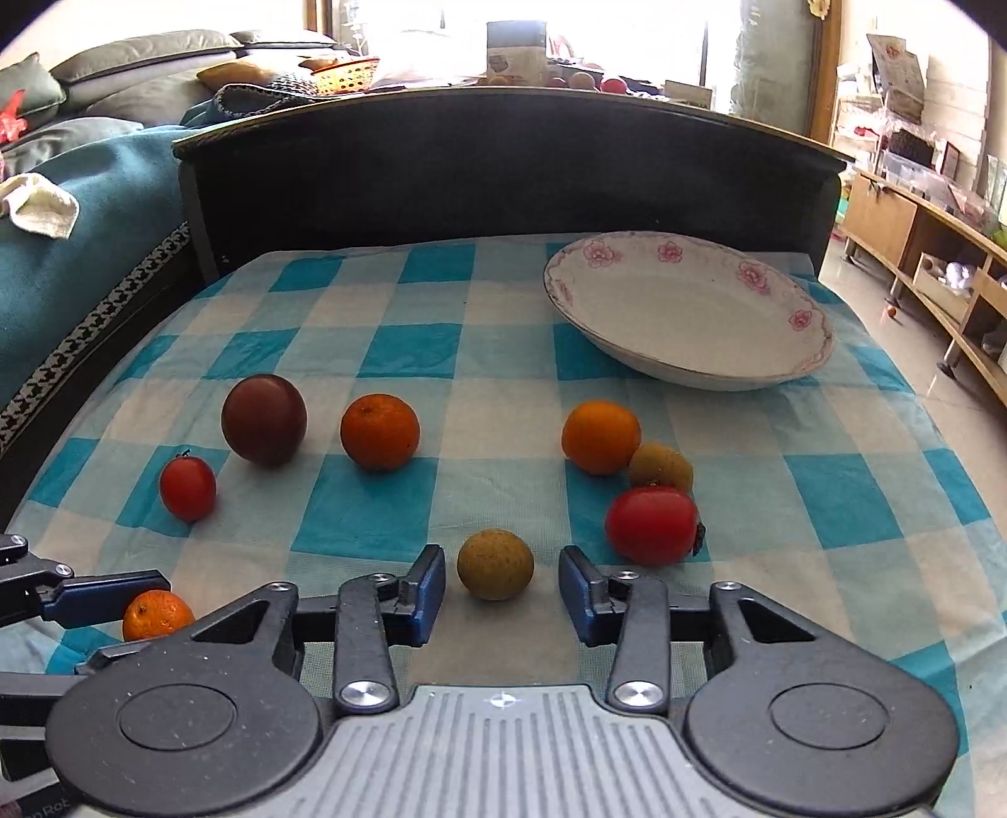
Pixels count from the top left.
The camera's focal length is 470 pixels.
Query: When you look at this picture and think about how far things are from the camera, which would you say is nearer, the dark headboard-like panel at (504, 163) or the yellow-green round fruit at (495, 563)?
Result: Going with the yellow-green round fruit.
